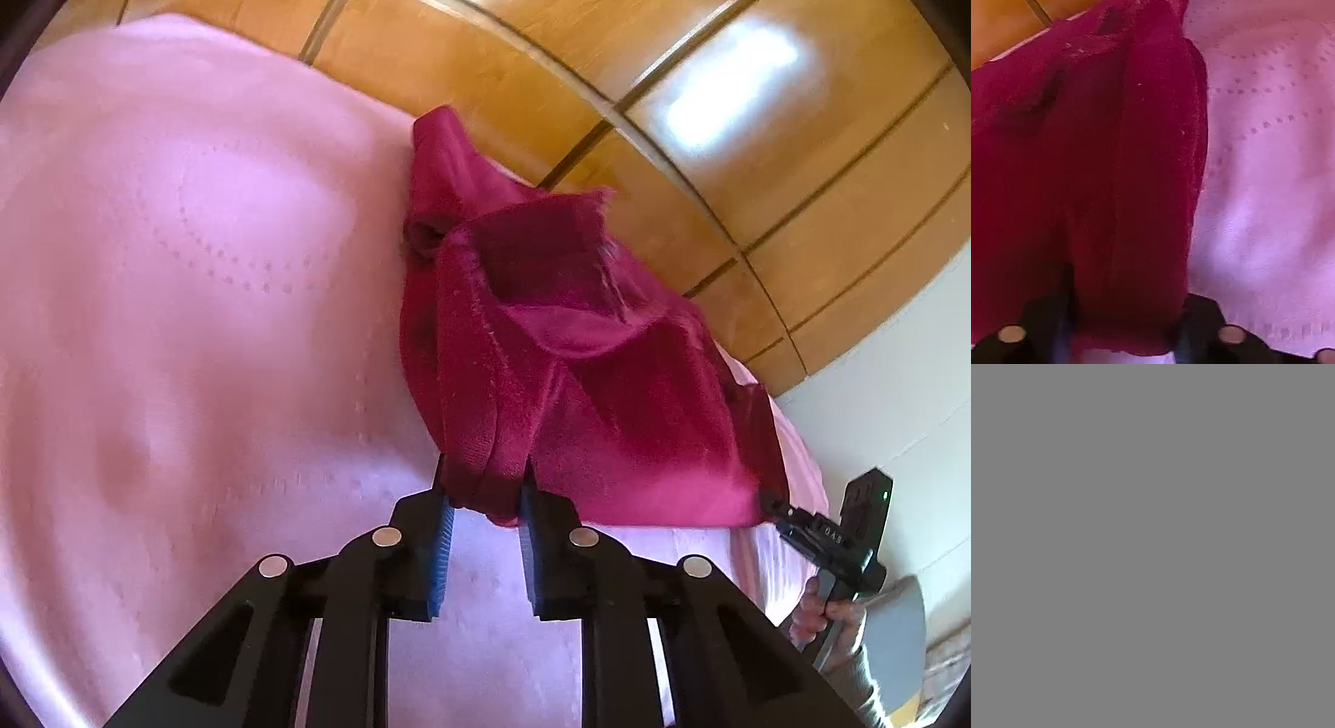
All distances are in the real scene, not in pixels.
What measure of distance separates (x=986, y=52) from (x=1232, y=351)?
2.039 feet

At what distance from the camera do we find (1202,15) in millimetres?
282

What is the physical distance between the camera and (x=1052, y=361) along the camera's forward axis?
70 mm

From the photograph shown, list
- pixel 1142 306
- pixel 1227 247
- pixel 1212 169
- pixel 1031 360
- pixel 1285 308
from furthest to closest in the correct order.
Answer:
pixel 1212 169
pixel 1227 247
pixel 1285 308
pixel 1142 306
pixel 1031 360

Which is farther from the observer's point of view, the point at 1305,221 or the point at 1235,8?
the point at 1235,8

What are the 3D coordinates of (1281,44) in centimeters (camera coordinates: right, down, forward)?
(9.8, -10.0, 22.0)

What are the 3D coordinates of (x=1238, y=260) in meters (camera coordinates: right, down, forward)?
(0.041, 0.037, 0.153)

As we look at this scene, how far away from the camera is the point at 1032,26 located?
0.493 meters

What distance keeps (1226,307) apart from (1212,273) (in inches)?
0.73

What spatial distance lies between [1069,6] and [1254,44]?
1.181 feet

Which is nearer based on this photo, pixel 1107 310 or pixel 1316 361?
pixel 1316 361

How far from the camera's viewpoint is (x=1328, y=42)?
20.6cm

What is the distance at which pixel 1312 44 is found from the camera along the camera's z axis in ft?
0.686

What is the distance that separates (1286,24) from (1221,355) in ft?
0.804

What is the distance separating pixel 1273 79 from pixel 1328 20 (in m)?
0.088

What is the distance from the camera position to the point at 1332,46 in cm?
20.1

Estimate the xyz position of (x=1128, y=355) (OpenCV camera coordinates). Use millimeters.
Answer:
(-10, 84, 145)

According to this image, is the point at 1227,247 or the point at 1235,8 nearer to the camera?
the point at 1227,247

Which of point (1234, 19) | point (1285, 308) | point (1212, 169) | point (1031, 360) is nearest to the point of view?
point (1031, 360)

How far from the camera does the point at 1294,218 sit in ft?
0.502

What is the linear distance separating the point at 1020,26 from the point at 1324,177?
52.6 cm

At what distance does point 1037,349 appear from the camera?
73 millimetres

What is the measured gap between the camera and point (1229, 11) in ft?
0.881
